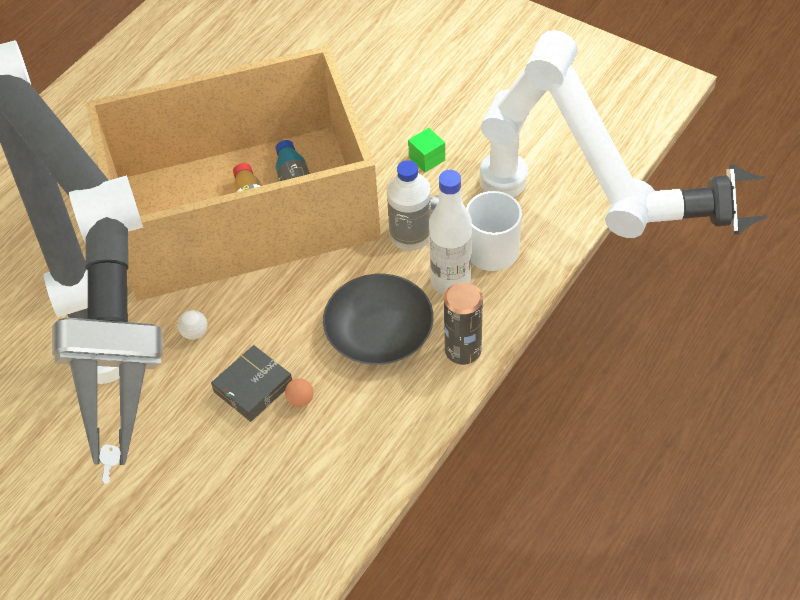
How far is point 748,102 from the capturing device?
3.22 metres

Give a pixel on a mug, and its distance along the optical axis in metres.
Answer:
[494,219], 1.941 metres

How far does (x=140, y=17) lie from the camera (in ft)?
7.46

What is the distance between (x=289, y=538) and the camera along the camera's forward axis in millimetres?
1673

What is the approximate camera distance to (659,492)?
2600 millimetres

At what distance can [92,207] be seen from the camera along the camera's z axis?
4.649 feet

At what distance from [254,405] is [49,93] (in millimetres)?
755

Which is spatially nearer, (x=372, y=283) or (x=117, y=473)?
(x=117, y=473)

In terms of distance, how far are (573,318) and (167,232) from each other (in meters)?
1.28

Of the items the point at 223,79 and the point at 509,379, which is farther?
the point at 509,379

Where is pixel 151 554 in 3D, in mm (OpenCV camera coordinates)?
(-325, 333, 1667)

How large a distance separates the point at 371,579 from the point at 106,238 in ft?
4.24

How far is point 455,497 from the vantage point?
261.0 centimetres

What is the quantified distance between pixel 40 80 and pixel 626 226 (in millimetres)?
2077

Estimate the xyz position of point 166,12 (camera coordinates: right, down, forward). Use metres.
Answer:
(-0.417, -0.514, 2.279)

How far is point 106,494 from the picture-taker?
172.0 centimetres

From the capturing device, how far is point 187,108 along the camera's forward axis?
1.97 metres
